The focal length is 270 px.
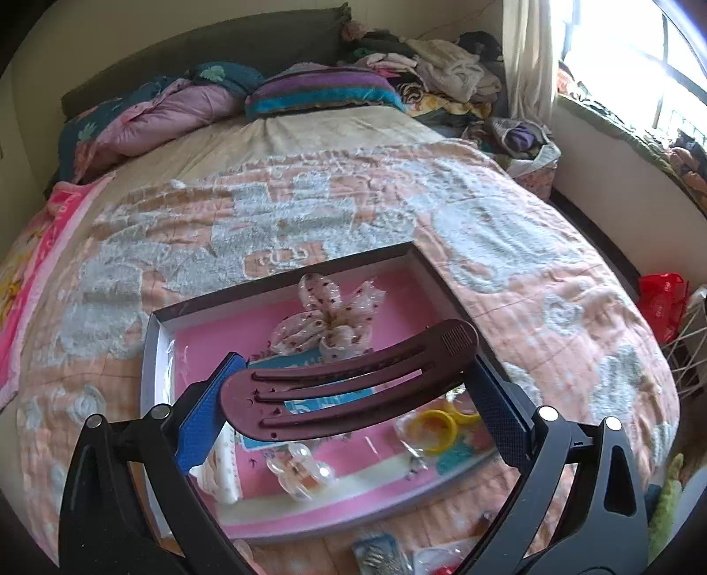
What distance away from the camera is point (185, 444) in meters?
0.057

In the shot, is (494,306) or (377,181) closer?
(494,306)

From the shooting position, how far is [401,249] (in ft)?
0.970

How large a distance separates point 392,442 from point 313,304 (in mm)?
142

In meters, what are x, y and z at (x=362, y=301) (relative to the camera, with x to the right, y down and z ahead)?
(0.009, 0.018, 0.245)

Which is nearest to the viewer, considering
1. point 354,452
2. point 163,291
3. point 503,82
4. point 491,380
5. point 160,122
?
point 491,380

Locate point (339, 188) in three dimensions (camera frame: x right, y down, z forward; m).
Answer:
(-0.022, -0.161, 0.452)

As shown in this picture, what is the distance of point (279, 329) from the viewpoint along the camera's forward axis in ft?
0.734

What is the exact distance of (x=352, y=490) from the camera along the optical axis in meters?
0.161

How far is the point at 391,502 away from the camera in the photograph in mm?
153

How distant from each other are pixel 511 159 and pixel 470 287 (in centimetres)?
120.2

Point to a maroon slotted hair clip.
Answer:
[349,389]

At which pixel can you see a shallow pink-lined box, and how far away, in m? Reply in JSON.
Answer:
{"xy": [283, 280], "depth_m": 0.269}

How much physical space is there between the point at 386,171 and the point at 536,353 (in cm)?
41.2

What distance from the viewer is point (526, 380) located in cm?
21.4

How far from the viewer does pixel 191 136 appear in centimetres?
82.1

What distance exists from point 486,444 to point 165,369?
0.310 m

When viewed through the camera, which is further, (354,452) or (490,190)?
(490,190)

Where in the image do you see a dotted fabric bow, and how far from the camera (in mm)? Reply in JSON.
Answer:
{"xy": [327, 321], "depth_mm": 247}

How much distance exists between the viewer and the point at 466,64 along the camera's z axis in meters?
1.117
